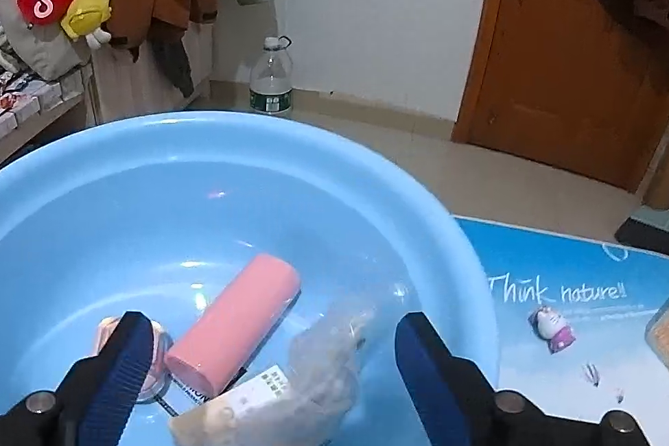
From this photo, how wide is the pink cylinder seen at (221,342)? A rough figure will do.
3 centimeters
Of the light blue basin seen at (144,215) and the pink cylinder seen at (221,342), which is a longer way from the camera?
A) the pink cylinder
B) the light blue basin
B
